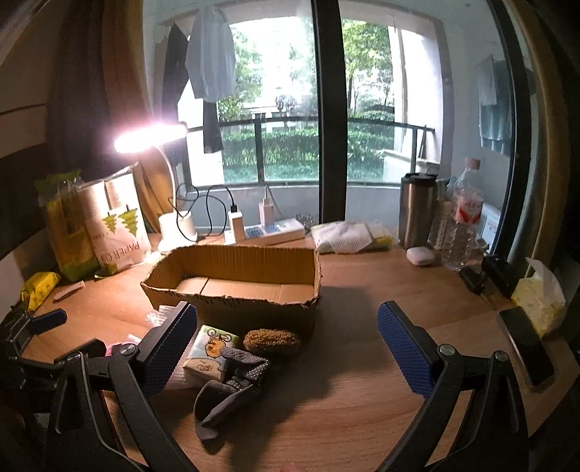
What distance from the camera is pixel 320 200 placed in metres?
0.669

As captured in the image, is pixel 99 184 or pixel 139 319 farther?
pixel 99 184

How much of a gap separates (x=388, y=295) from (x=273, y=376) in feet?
0.733

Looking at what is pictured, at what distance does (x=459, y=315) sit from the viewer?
10.26 inches

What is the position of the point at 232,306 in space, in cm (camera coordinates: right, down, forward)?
(-6.7, 8.5, 26.0)

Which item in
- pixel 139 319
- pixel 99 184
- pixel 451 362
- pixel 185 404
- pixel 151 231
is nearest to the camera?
pixel 451 362

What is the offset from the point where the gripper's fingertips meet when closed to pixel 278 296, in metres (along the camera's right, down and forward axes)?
(-0.013, 0.059, 0.221)

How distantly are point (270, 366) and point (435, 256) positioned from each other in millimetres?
380

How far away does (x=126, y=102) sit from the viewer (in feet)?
1.206

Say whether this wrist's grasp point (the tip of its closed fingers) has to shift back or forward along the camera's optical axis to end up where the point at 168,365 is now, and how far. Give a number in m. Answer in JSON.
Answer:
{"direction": "back", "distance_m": 0.055}

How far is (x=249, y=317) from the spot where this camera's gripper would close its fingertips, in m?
0.158

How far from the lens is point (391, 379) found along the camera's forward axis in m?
0.202

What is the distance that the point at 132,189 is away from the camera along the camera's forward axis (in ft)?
1.310

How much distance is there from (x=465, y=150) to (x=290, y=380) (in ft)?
7.433

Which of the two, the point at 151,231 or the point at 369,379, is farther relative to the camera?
the point at 151,231

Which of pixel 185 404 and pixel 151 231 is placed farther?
pixel 151 231

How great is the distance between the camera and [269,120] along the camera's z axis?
58.1 cm

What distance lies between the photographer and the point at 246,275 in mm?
385

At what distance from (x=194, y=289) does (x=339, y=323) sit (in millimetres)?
250

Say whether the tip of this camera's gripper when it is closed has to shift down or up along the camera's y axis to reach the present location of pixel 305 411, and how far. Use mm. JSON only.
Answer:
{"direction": "down", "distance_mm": 146}

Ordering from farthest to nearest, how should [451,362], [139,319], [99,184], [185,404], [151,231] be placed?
[151,231]
[99,184]
[139,319]
[185,404]
[451,362]

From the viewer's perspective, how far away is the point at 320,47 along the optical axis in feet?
1.419

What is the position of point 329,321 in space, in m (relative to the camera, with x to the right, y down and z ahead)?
(0.061, 0.120, 0.299)

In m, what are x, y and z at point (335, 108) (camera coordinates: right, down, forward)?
(0.130, -0.339, 0.510)

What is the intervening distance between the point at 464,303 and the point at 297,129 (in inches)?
23.19

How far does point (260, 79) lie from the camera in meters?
0.522

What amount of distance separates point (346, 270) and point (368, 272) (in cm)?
4.4
